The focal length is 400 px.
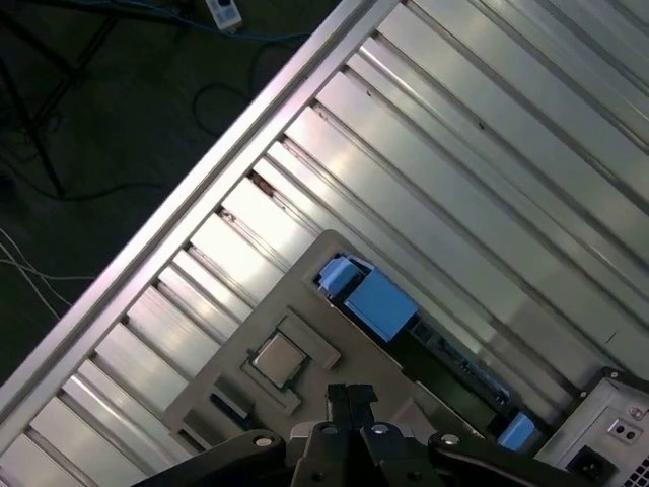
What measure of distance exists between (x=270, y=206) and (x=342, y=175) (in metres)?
0.066

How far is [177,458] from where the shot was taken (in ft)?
1.075

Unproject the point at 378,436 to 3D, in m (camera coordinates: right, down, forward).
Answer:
(0.016, 0.052, 0.111)

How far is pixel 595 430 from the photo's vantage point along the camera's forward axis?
0.314m

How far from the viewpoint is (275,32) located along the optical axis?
1.197m

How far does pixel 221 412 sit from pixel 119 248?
40.16 inches

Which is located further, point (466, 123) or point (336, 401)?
point (466, 123)

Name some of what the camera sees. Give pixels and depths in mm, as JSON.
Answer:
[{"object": "flat silver blue-framed disk", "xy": [378, 301], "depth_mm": 176}]

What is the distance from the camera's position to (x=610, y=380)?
0.322 metres

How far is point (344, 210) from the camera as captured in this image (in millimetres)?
339

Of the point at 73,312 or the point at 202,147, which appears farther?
the point at 202,147

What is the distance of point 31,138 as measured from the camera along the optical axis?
1.076 metres

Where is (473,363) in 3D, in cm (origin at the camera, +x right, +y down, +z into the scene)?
(6.9, 5.3, 18.3)

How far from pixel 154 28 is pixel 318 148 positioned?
1119mm

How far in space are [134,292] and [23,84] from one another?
1200mm

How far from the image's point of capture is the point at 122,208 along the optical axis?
45.97 inches

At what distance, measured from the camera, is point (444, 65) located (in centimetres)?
34.4

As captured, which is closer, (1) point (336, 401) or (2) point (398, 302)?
(1) point (336, 401)
